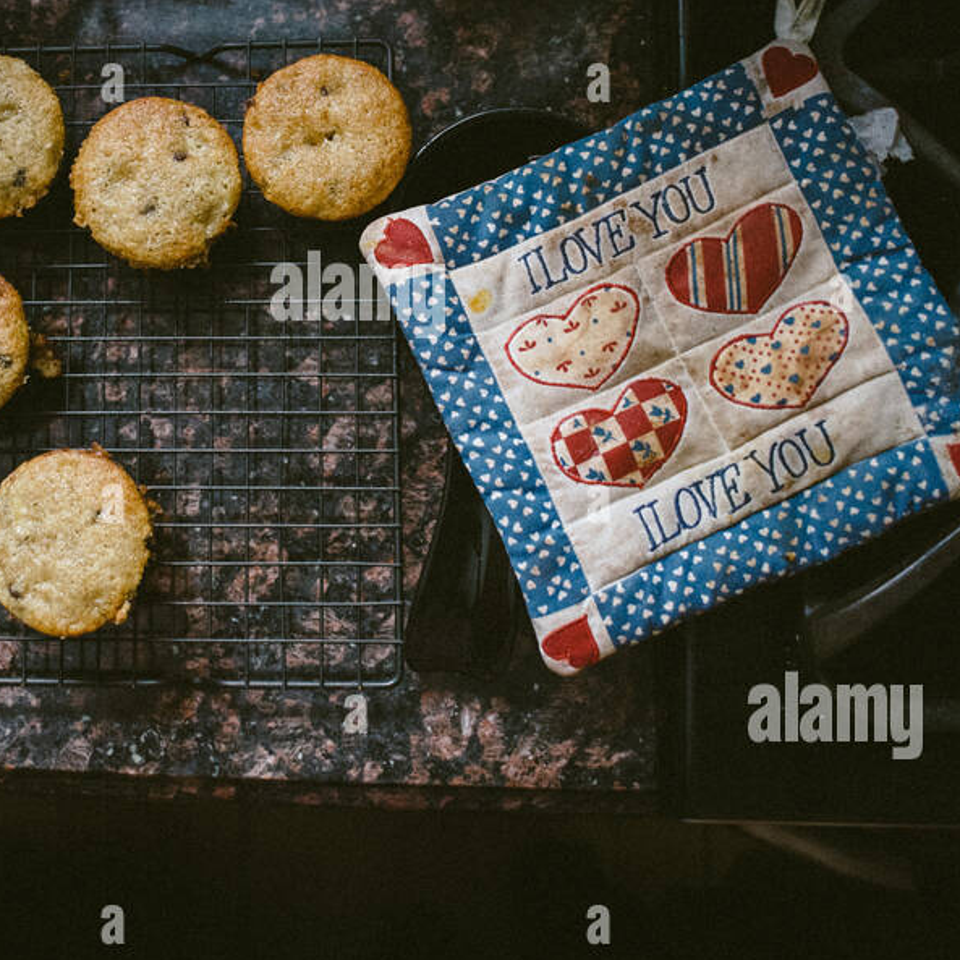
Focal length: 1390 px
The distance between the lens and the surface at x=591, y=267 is 556 mm.
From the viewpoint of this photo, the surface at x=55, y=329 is 578 mm away.
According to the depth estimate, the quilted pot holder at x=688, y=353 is 548 mm from the camera.
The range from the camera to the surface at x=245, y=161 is 574 mm.
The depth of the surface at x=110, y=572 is 539 mm.
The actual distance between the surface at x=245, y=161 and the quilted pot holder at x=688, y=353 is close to 196 mm.
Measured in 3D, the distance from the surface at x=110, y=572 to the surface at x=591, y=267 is 224 mm.
